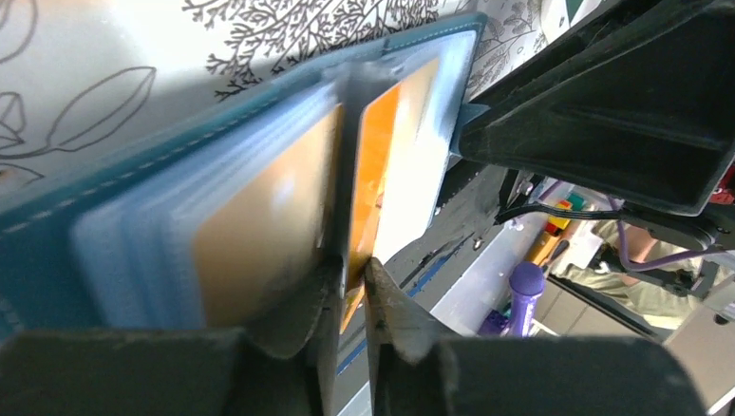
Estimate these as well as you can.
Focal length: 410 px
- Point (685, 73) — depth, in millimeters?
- Roughly 122 millimeters.
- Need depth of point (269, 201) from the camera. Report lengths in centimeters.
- Roughly 9.2 centimeters.
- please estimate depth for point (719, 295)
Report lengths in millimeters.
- Roughly 784 millimeters.
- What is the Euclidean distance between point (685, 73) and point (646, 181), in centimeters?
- Roughly 3.5 centimeters.
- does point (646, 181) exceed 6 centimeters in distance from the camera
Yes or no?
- Yes.
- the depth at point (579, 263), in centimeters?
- Roughly 131.7 centimeters.
